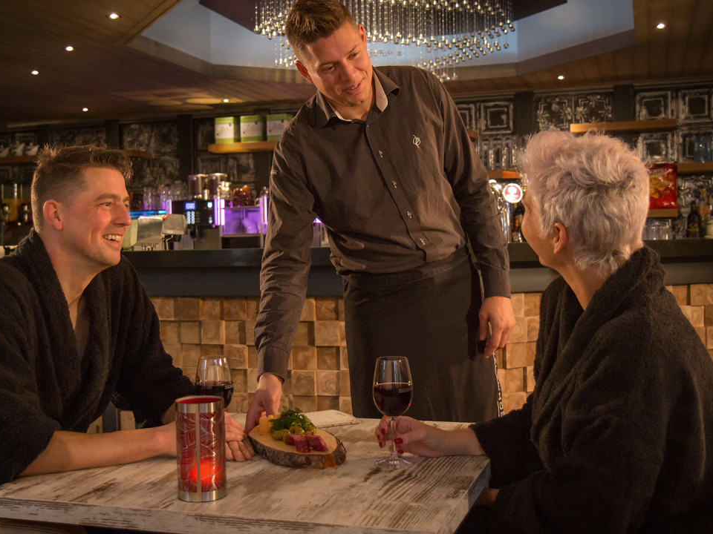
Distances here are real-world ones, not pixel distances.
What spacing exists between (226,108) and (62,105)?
1.69 meters

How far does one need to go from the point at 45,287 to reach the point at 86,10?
3.96 meters

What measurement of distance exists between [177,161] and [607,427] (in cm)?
772

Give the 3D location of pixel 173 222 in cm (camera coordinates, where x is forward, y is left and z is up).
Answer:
(426, 103, 25)

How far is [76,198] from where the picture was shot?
166 centimetres

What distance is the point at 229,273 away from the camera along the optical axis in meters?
3.24

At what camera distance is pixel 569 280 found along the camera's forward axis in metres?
1.50

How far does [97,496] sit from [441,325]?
3.75 ft

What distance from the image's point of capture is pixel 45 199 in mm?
1665

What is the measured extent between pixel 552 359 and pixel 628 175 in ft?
1.30

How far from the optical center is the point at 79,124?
868 cm

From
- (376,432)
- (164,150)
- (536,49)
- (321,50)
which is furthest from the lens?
(164,150)

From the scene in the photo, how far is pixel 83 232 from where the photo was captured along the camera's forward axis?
1.65 metres

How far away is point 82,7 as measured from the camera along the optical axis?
489cm

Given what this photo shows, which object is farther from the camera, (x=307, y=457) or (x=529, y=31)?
(x=529, y=31)

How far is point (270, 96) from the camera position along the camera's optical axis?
7.57 metres

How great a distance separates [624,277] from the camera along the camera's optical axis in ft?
4.34

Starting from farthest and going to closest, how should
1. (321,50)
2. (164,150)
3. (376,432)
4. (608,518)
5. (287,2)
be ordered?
(164,150)
(287,2)
(321,50)
(376,432)
(608,518)

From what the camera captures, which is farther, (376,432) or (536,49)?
(536,49)

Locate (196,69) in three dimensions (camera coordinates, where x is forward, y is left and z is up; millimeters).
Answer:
(6582, 1385, 1712)

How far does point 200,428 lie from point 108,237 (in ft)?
2.13

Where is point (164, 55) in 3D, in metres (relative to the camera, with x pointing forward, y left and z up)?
(6.13, 1.55, 1.71)

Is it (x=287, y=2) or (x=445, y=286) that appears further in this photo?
(x=287, y=2)
